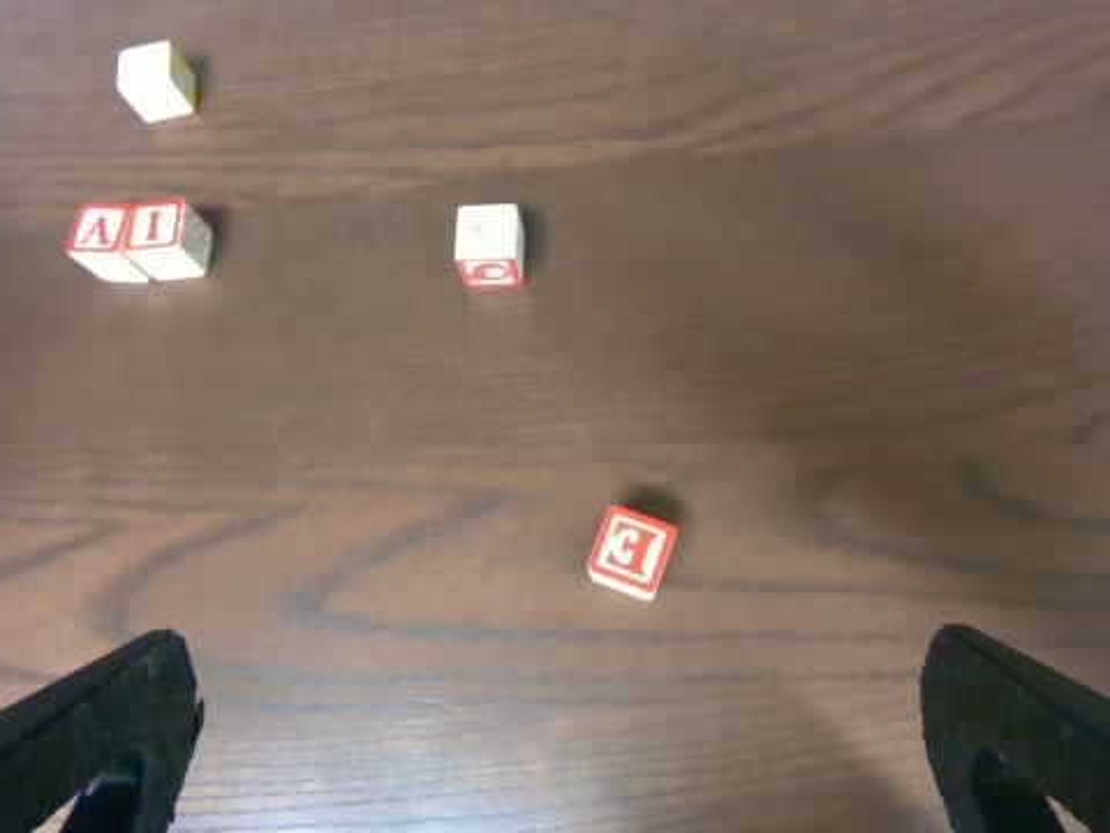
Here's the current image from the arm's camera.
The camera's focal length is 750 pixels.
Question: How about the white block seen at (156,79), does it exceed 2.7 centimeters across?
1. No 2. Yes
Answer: 2

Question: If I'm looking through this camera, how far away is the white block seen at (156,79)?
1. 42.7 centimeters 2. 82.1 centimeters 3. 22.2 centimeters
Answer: 1

